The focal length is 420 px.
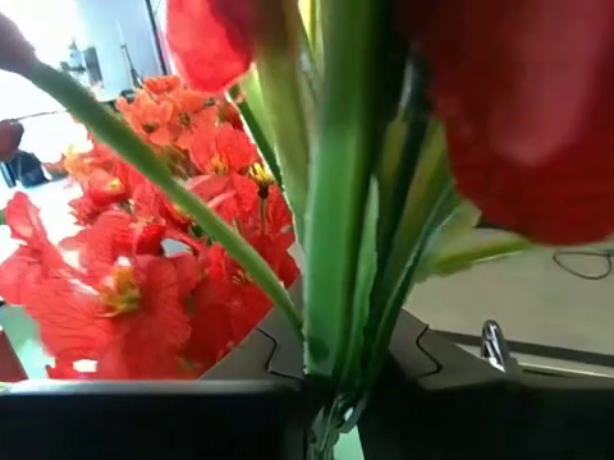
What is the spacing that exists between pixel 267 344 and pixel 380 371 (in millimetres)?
20

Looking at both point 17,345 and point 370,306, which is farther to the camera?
point 17,345

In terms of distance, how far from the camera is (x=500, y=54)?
0.153 ft

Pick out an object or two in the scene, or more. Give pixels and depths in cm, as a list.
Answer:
- red flowers [329, 318]: 7.3 cm

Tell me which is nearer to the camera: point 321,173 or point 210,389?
point 210,389

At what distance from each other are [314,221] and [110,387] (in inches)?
1.62

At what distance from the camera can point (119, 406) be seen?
0.033 meters

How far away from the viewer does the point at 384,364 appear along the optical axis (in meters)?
0.070

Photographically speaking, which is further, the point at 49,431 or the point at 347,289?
the point at 347,289

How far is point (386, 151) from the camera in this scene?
0.204ft

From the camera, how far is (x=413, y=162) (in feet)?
0.211

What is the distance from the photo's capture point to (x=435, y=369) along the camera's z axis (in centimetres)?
6.1

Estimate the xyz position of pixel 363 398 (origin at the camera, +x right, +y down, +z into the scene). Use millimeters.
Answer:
(11, 32, 80)

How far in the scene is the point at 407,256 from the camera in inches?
2.92

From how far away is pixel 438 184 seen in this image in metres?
0.068

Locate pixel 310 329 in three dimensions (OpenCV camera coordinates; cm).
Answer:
(0.0, 1.8, 7.5)
